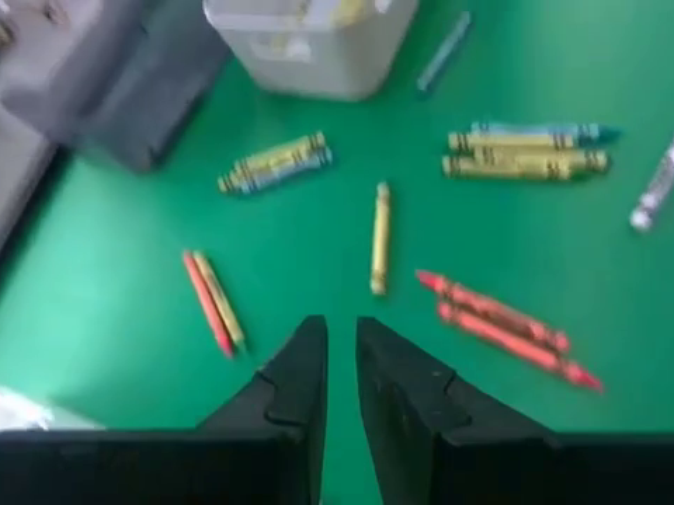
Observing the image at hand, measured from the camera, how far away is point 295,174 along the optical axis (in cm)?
35.7

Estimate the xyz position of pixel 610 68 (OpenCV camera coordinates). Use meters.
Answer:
(0.187, -0.127, 0.327)

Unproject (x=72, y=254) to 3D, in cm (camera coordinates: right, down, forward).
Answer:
(-23.7, 0.2, 38.8)

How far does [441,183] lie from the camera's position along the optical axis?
1.061 feet

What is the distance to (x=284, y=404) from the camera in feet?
0.208

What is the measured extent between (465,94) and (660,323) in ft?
0.649

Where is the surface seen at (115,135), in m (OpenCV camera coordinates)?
(-0.179, -0.095, 0.354)

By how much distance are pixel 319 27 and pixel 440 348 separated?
0.223m

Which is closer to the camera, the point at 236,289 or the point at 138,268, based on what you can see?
the point at 236,289

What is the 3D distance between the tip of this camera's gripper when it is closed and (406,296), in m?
0.191

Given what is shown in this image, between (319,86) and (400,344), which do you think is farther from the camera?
(319,86)

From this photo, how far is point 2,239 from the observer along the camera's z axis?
402 mm

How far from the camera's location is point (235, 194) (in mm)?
367

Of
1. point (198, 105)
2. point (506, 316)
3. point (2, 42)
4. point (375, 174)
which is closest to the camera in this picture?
point (506, 316)

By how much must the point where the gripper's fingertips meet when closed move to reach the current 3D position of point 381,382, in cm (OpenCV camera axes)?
(0.7, 0.3, -2.8)

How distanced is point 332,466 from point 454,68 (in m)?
0.301

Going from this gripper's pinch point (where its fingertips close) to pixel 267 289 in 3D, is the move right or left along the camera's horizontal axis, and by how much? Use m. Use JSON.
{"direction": "left", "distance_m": 0.051}

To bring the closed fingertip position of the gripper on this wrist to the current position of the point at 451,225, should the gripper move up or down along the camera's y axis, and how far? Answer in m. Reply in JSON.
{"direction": "up", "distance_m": 0.038}

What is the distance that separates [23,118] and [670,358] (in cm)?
49.4

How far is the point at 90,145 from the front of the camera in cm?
36.5

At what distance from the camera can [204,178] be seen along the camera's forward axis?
1.259 feet

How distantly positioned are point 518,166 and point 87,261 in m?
0.349

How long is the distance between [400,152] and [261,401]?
301mm

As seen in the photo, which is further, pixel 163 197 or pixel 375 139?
pixel 163 197

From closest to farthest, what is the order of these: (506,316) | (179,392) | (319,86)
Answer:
(506,316) < (179,392) < (319,86)

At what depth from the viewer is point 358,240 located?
321mm

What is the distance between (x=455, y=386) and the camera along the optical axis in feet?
0.238
